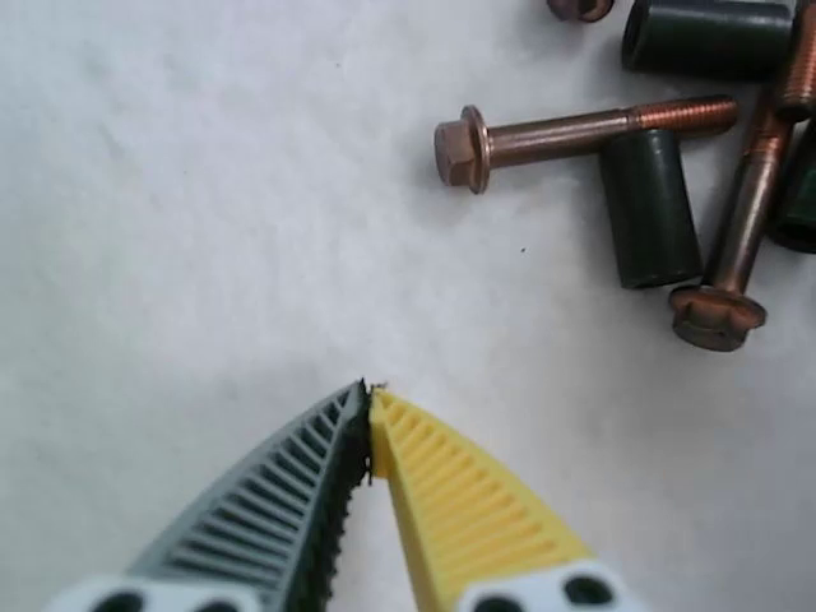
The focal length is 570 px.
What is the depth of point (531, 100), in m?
0.166
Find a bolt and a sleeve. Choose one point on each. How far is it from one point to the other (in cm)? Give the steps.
Bolt: at (580, 128), depth ~ 15.5 cm
Sleeve: at (650, 205), depth ~ 14.8 cm
Offset in the image plane ~ 2.7 cm
Depth offset = 15.5 - 14.8 = 0.7 cm
Total distance = sqrt(offset in the image plane**2 + depth offset**2) = sqrt(2.7**2 + 0.7**2) = 2.8 cm
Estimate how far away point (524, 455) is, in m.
0.150
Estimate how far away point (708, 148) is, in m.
0.160
